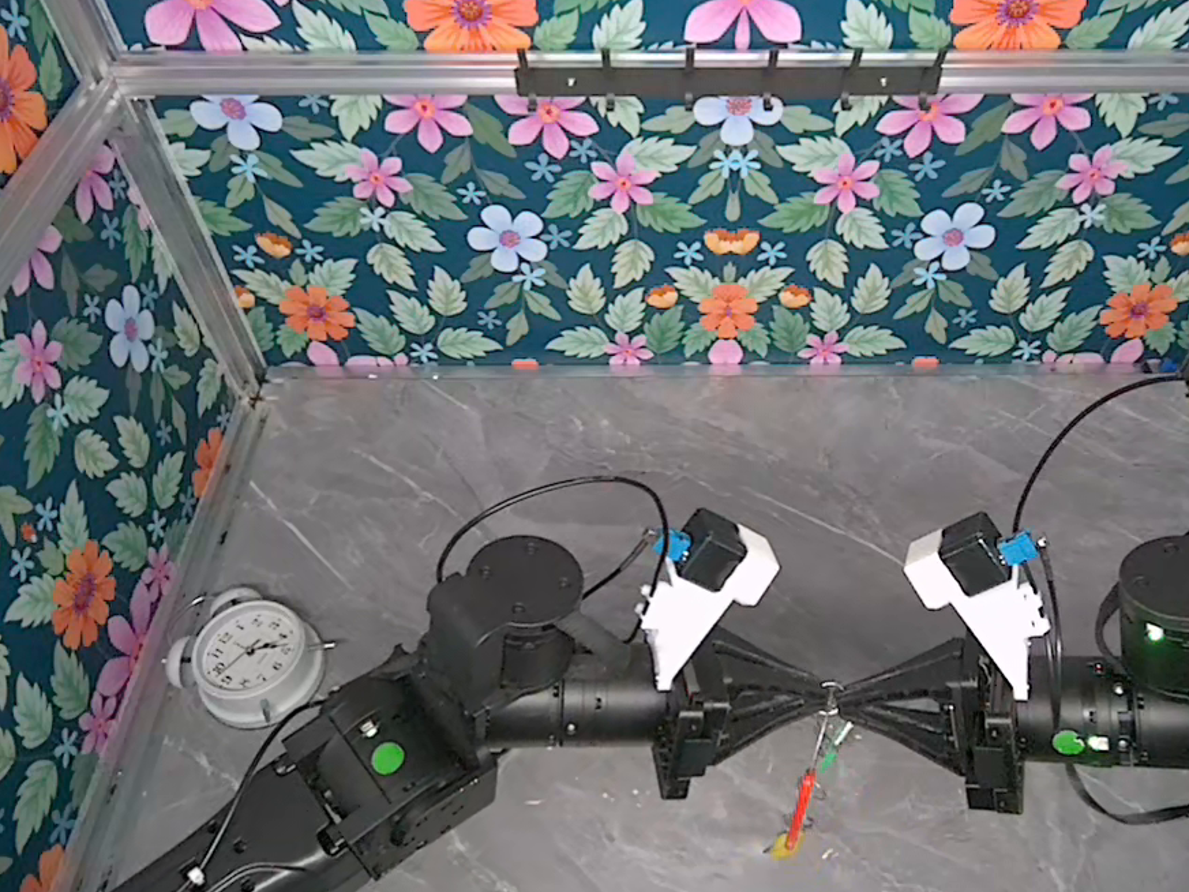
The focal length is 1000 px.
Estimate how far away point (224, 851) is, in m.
0.450
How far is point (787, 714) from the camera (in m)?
0.570
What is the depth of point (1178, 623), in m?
0.447
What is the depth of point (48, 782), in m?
0.896
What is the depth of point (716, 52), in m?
0.952
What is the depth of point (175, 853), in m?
0.450
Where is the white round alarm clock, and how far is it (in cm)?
(250, 659), 94.0 cm
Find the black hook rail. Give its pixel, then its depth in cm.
(861, 78), 93.3 cm
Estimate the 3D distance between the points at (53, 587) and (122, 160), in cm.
42.7
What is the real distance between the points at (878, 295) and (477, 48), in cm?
53.0
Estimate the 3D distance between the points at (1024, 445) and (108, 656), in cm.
100.5
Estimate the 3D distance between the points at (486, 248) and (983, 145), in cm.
54.9
